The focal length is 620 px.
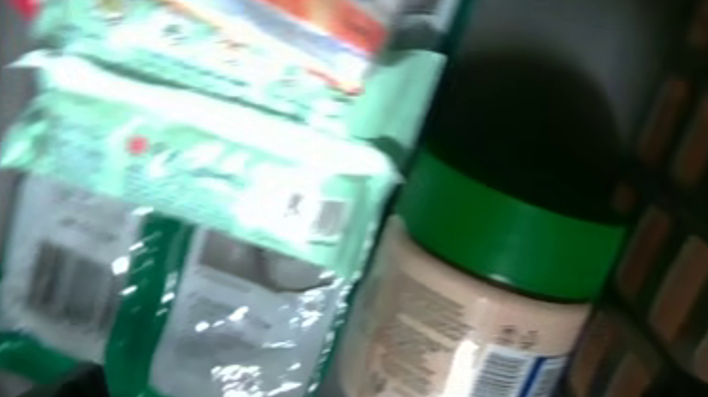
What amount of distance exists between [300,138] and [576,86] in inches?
3.66

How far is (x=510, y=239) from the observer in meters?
0.163

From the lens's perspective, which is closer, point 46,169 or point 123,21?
point 123,21

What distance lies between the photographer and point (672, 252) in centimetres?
16.1

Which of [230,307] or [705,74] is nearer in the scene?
[705,74]

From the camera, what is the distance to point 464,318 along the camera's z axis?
168 mm

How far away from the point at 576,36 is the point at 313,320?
14.0 centimetres

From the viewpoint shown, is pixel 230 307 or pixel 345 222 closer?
pixel 345 222

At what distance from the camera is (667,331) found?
0.507 feet

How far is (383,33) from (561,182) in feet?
0.274

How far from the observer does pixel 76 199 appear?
23.9 centimetres

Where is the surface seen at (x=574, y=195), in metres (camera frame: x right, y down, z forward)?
(0.069, -0.001, 0.191)

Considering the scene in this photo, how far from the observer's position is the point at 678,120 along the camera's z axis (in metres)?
0.175

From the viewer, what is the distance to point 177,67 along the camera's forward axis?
0.192 metres

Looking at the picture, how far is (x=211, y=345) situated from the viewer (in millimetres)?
247

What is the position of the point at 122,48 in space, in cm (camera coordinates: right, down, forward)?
(-7.2, -4.7, 19.1)

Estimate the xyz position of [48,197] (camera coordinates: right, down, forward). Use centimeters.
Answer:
(-11.8, 0.0, 24.0)

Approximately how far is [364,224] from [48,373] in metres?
0.155

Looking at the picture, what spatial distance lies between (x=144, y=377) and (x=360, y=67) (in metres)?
0.166

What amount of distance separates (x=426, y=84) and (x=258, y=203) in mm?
68

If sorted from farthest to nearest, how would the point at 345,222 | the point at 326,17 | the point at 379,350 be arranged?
1. the point at 345,222
2. the point at 379,350
3. the point at 326,17

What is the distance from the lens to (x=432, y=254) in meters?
0.172

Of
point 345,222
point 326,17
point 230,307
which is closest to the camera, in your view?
point 326,17
